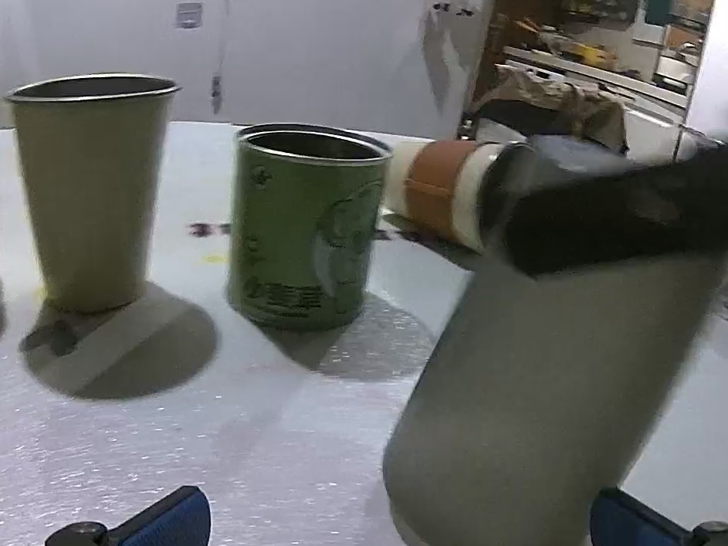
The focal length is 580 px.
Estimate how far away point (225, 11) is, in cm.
100.6
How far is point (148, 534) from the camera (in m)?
0.10
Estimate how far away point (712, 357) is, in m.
0.32
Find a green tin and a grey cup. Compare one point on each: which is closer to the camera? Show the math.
Green tin: at (309, 185), depth ≈ 22.7 cm
Grey cup: at (90, 137), depth ≈ 19.3 cm
Comparison: 19.3 < 22.7
Answer: grey cup
